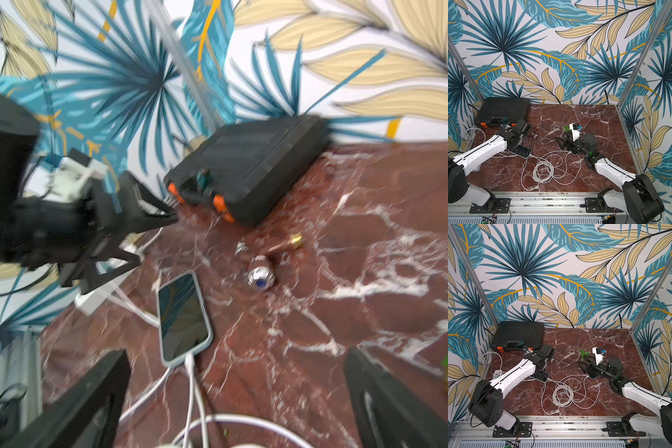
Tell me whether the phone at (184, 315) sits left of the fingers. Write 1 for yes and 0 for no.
1
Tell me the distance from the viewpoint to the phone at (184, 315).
40.2 centimetres or so.
